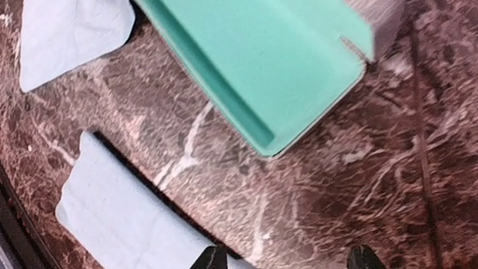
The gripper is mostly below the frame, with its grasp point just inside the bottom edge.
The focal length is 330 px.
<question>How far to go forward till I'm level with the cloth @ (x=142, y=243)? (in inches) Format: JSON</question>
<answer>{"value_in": 2.0}</answer>
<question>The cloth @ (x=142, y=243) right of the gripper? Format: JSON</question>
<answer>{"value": false}</answer>
